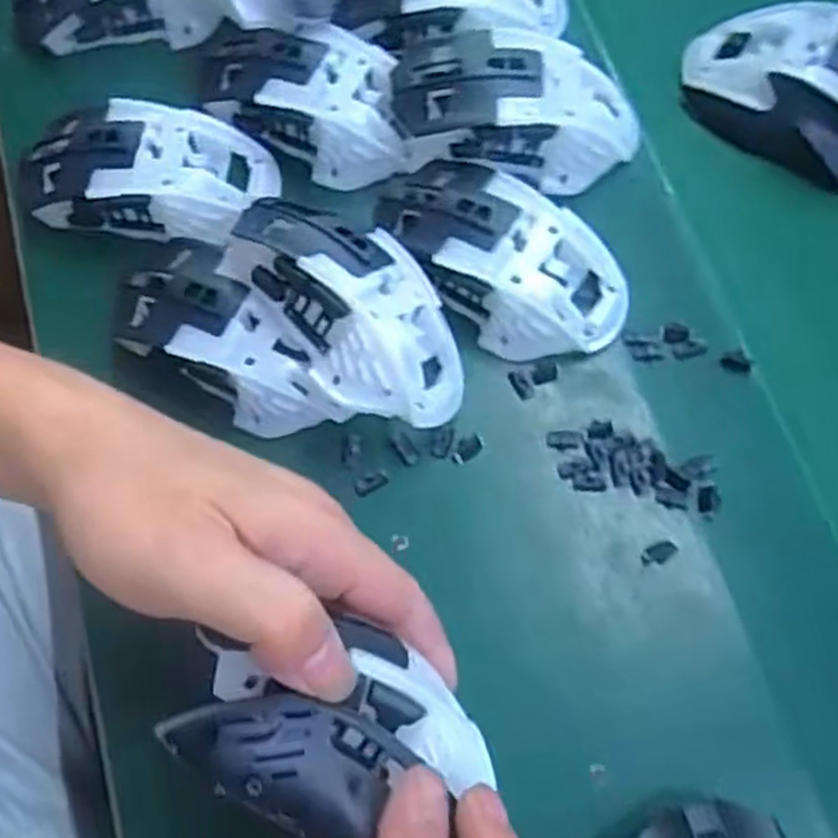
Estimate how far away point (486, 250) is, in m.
0.349
